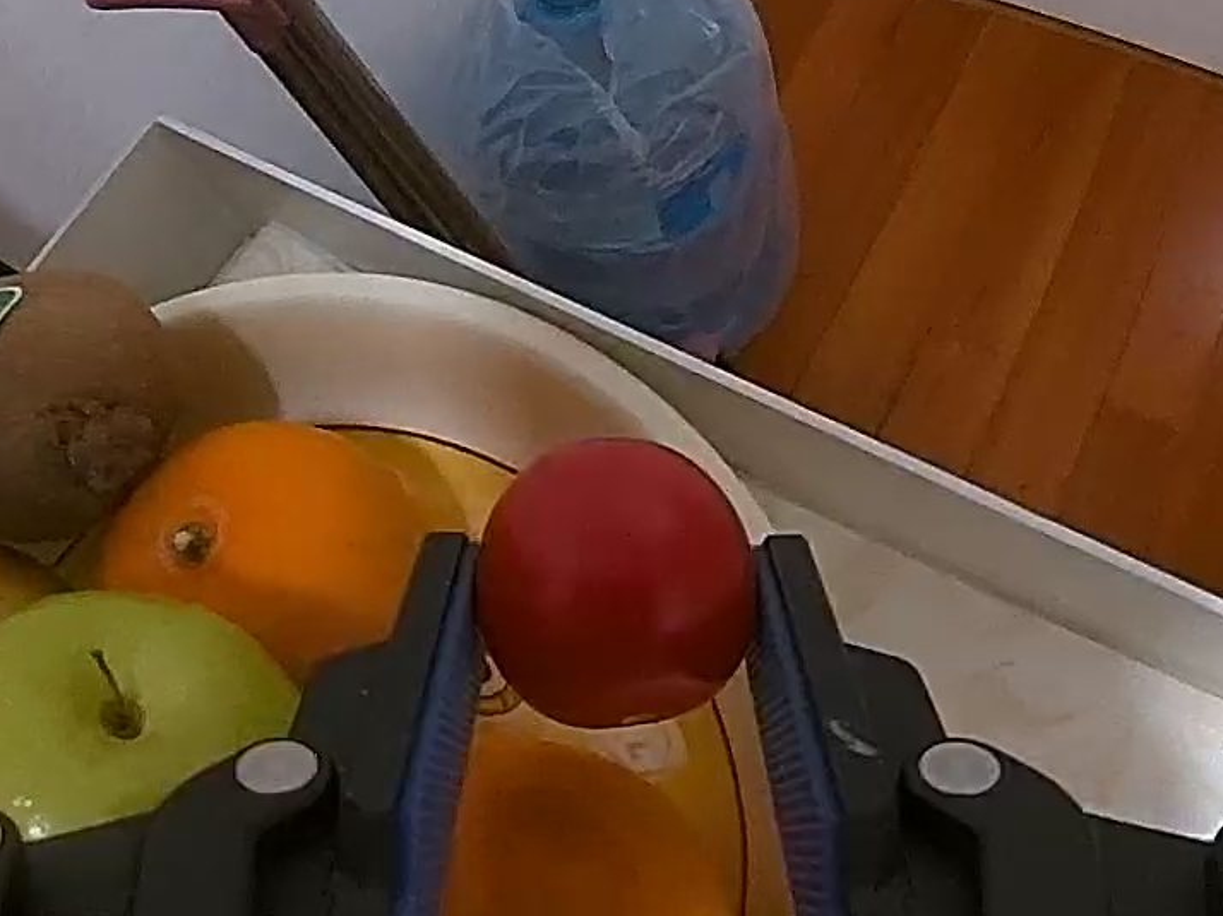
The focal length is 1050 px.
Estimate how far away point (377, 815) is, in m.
0.072
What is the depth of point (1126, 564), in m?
0.125
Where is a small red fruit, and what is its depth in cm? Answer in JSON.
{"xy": [617, 569], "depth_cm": 10.2}
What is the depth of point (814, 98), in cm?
116.5
